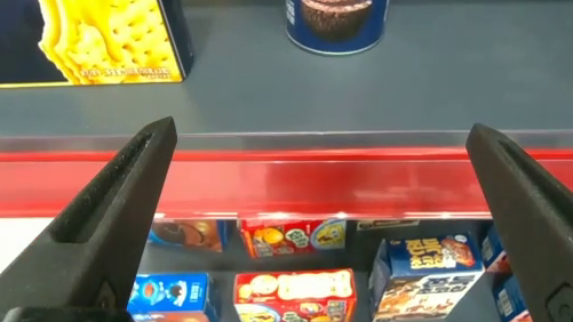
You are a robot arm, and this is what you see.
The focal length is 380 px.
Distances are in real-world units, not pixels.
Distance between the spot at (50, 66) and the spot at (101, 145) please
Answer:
5.8 cm
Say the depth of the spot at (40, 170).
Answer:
19.3 cm
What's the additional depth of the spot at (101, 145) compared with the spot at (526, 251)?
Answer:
10.2 cm
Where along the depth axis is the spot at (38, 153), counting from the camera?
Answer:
19.4 cm
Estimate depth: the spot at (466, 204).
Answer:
19.9 cm
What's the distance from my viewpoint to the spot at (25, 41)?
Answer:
19.4 cm
